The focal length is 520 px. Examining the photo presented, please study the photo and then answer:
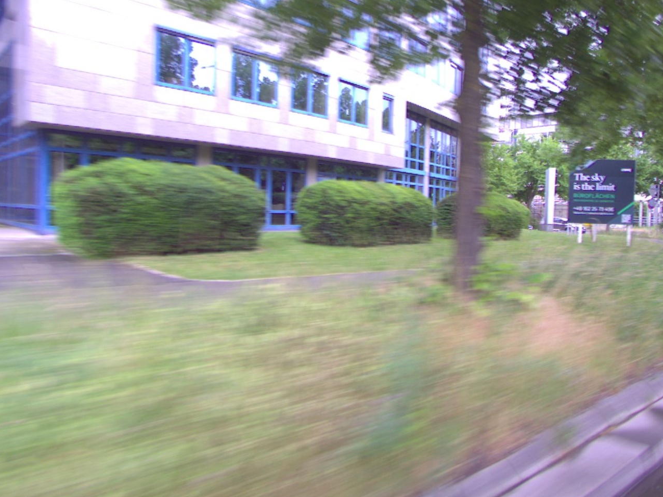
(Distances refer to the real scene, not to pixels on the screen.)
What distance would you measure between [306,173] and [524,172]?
37.5 metres

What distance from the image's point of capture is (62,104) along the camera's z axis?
14.9 m

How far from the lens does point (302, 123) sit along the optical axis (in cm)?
2118

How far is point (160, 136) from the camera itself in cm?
1787

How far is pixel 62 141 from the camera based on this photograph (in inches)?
648

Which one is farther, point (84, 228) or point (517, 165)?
point (517, 165)

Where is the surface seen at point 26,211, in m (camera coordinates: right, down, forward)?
(-10.21, -1.19, 17.13)

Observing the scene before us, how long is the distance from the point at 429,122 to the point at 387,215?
17.6 meters

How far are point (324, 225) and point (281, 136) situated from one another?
20.3ft

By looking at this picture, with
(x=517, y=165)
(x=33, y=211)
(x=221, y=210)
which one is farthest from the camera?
(x=517, y=165)

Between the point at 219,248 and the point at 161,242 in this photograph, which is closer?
the point at 161,242

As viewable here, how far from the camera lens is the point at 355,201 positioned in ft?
51.1

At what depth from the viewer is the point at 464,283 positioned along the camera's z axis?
500 cm

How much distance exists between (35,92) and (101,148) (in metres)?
2.75

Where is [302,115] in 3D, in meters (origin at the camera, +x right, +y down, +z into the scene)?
(-1.20, -5.30, 21.15)

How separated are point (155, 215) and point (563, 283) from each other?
27.7 feet

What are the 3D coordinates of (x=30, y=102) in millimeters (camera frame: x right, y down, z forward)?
(-8493, -3963, 14306)

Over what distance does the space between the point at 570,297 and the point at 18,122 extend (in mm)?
15915

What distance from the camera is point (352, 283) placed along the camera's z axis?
5.83m

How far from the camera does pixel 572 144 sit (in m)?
13.5

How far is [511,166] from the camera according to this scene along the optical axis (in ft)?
172

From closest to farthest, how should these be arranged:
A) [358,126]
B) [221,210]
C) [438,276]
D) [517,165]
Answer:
[438,276] < [221,210] < [358,126] < [517,165]
